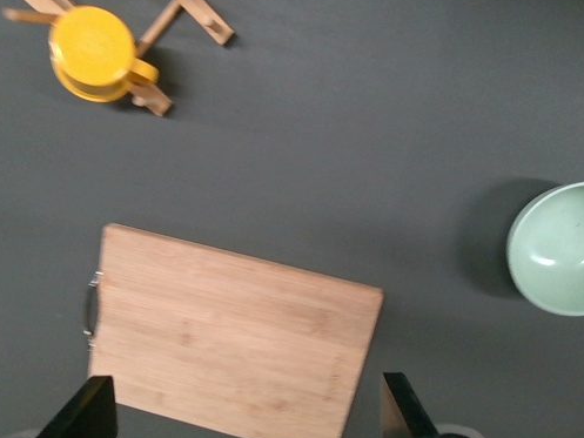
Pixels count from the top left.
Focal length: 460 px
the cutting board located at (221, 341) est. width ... 33 centimetres
